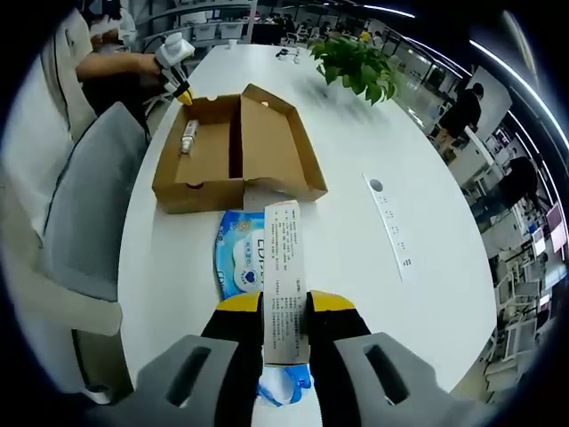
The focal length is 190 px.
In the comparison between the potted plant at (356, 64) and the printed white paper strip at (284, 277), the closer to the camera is the printed white paper strip.
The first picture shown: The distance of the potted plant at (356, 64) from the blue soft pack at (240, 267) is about 69 centimeters.
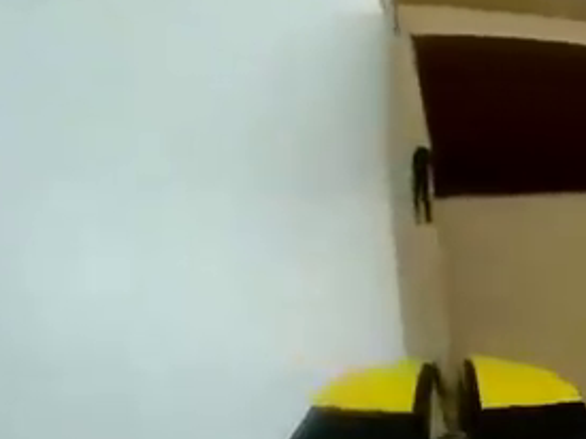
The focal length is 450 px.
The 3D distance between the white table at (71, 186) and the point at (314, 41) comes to 20 centimeters.
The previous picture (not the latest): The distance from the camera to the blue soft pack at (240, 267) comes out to 26 centimeters.
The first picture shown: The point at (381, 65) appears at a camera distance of 44 centimeters.
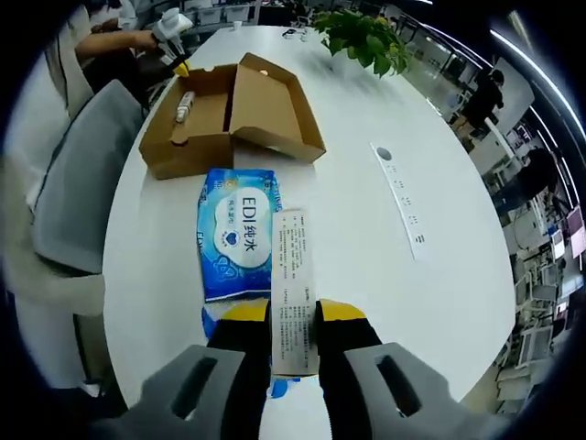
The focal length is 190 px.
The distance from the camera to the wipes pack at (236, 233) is 24 centimeters.
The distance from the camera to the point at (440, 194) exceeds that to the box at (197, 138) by 16 centimeters.
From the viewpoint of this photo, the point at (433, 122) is 58 centimeters away.
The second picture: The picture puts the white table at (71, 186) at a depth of 27 centimeters.
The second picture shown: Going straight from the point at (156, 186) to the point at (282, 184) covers 8 centimeters.
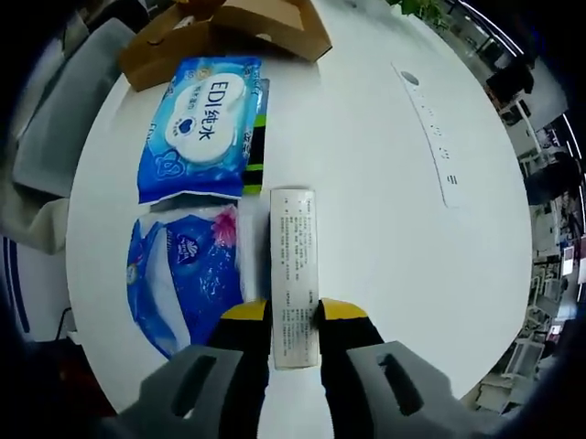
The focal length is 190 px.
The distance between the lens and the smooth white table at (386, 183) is 19 centimeters.
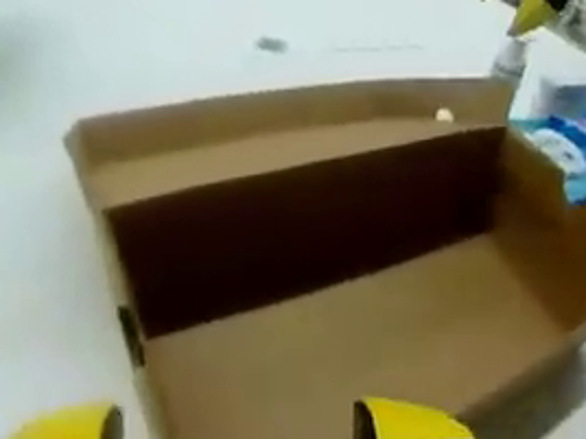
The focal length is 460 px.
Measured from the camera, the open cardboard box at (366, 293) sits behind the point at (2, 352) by 7 centimeters.
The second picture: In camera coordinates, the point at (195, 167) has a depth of 26 centimeters.
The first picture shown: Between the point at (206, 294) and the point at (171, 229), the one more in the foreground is the point at (206, 294).
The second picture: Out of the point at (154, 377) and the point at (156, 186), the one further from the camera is the point at (156, 186).
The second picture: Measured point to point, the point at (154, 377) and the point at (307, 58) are 22 centimeters apart.
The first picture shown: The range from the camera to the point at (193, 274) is 27 centimeters.
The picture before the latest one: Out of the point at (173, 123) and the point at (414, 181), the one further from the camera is the point at (414, 181).
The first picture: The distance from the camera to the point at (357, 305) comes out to 29 centimeters.
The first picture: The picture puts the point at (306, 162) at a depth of 40 centimeters.
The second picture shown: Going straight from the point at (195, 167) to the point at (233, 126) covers 4 centimeters.
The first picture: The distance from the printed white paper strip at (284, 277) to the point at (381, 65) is 73 centimeters.
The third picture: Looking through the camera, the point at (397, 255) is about 30 centimeters away.
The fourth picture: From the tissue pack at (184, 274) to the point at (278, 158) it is 14 centimeters.
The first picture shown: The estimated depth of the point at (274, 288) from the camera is 11 centimeters.
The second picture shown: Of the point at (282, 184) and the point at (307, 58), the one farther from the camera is the point at (307, 58).
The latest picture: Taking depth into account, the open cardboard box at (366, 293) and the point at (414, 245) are 6 centimeters apart.
